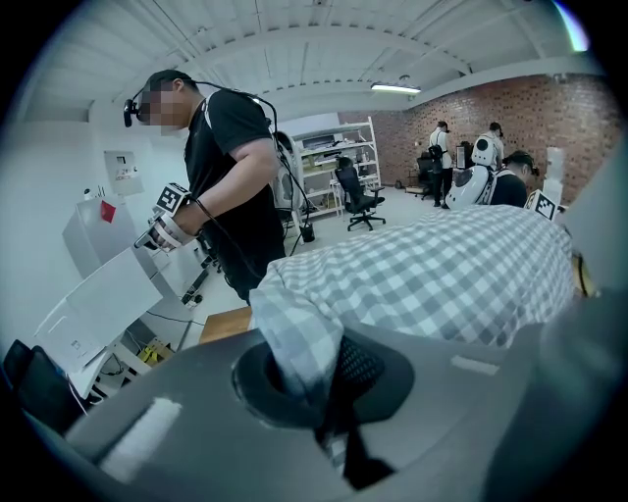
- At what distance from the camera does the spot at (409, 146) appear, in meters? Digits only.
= 3.167
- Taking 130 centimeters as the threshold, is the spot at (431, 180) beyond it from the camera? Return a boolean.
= True
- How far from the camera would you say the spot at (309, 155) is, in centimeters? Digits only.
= 253.6
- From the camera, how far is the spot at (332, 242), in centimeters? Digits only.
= 208.4
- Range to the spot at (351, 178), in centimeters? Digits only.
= 180.2
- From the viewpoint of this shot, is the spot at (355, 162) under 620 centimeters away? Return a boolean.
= True
